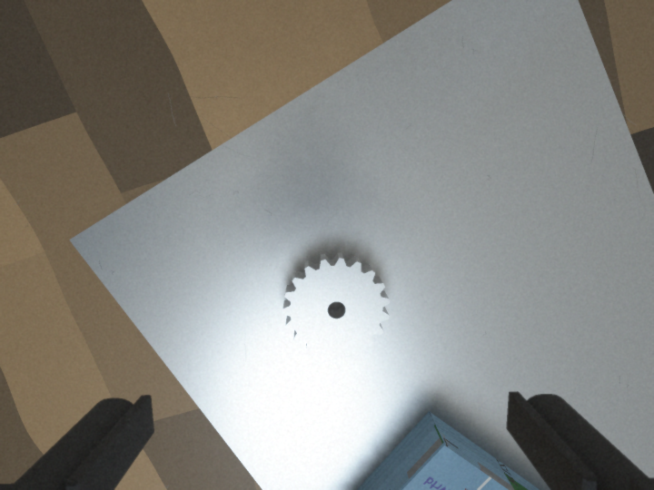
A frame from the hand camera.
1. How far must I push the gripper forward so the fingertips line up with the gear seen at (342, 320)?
about 10.4 cm
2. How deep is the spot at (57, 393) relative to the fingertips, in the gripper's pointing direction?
about 11.2 cm
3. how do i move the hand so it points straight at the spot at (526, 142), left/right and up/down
right: 10.0 cm / up: 7.4 cm
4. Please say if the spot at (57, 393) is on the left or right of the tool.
left
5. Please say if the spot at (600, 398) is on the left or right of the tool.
right
